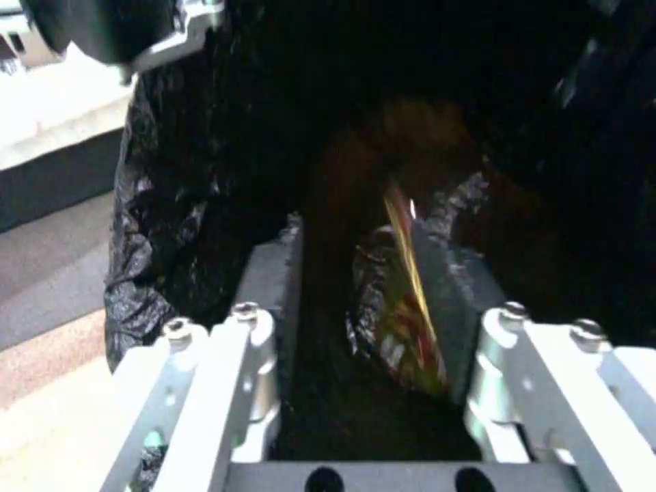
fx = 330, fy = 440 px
| farther from viewpoint the spot at (35, 197) vs the spot at (33, 126) | The spot at (35, 197). |
| the spot at (26, 175) distance from viewpoint | 45.1 cm. |
| lens-to-spot at (11, 365) distance | 56.4 cm. |
| nearer item, the spot at (60, 157) vs the spot at (28, 275) | The spot at (60, 157). |
| Distance (the spot at (33, 126), the spot at (11, 365)) | 35.6 cm. |
| the spot at (61, 175) z distance from camera | 47.2 cm. |
| range the spot at (60, 157) to the spot at (35, 197) | 6.5 cm. |
| d(the spot at (28, 275), the spot at (26, 175)) | 16.4 cm. |
